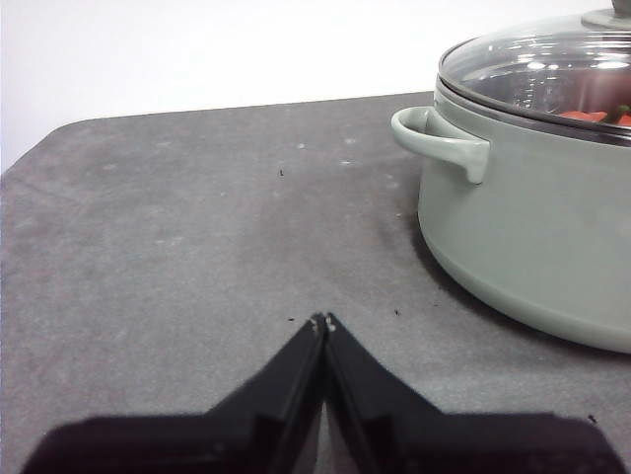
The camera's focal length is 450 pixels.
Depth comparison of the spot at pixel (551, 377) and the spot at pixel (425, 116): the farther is the spot at pixel (425, 116).
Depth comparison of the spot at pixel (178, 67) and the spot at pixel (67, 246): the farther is the spot at pixel (178, 67).
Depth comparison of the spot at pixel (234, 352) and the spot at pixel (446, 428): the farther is the spot at pixel (234, 352).
